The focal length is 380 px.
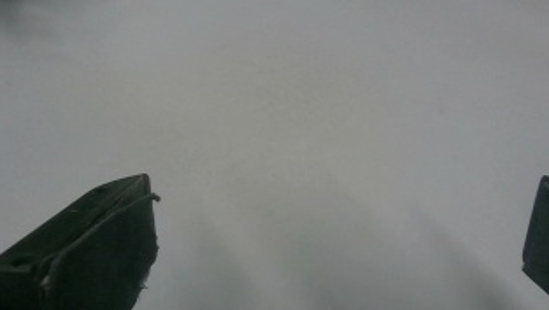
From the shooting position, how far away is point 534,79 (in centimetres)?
24.2

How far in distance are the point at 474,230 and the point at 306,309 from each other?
8.3 cm

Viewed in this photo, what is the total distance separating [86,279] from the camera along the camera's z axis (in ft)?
0.213

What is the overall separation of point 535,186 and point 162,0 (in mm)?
287

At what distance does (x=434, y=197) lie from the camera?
0.571 ft

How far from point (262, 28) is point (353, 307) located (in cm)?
21.0

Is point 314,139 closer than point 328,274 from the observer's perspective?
No

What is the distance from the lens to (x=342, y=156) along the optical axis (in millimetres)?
193

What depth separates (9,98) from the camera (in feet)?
0.730

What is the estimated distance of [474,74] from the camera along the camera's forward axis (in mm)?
245

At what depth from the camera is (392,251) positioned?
0.507 ft

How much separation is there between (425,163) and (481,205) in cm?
3.3

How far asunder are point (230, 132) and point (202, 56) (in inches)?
3.00

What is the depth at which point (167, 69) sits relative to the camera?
9.64 inches

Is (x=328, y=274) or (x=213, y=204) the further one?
(x=213, y=204)

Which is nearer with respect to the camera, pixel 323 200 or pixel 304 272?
pixel 304 272

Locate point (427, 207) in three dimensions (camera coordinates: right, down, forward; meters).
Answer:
(0.070, 0.024, 0.170)

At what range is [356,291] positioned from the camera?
0.142m

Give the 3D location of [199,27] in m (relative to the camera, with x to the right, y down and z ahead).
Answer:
(-0.054, -0.092, 0.281)

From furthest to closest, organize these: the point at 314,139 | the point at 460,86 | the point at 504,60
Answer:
the point at 504,60 > the point at 460,86 > the point at 314,139

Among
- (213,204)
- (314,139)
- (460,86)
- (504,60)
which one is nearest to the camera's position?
(213,204)

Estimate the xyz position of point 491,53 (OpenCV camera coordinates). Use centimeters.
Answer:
(15.5, -7.3, 26.4)

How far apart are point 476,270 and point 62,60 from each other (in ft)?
0.855
